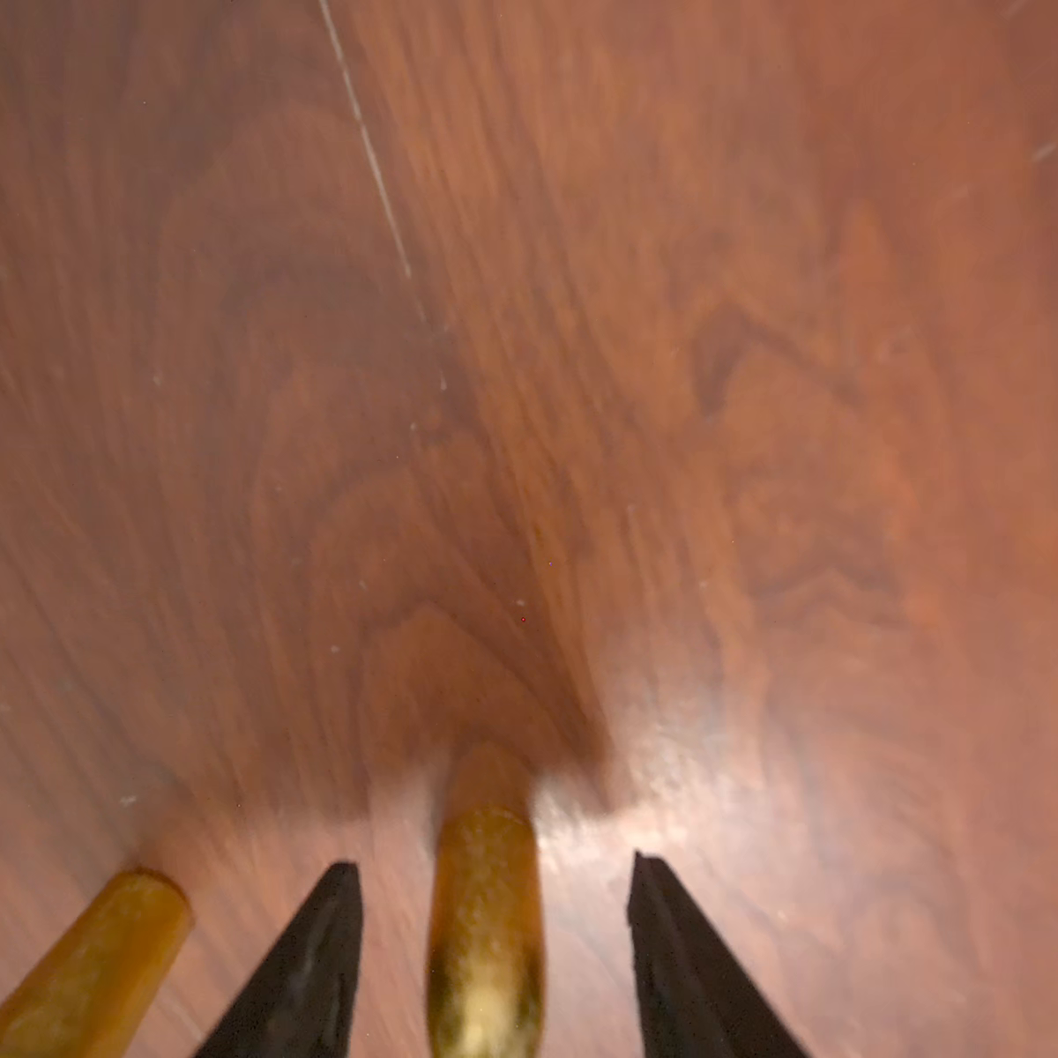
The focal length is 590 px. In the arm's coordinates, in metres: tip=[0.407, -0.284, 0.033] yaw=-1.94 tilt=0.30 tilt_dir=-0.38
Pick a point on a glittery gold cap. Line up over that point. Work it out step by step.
Glittery gold cap: at (484, 925)
Going straight down, the gripper lands at: (502, 881)
Gap right in the picture ~ -0.003 m
Gap up in the picture ~ -0.001 m
Picture right, in the arm's axes = (cos(yaw), sin(yaw)) = (cos(-1.94), sin(-1.94)) = (-0.361, -0.933)
Picture up, in the arm's axes = (-sin(yaw), cos(yaw)) = (0.933, -0.361)
Move = gap right * picture right + gap up * picture up = -0.003 * (-0.361, -0.933) + (-0.001) * (0.933, -0.361) = (0.000, 0.003) m
Target = tip + move = (0.407, -0.284) + (0.000, 0.003) = (0.407, -0.281) m
Distance to move = sqrt(0.000**2 + 0.003**2) = 0.003 m
Lined up before the move (within 0.02 m)? 0.003 < 0.02, so yes
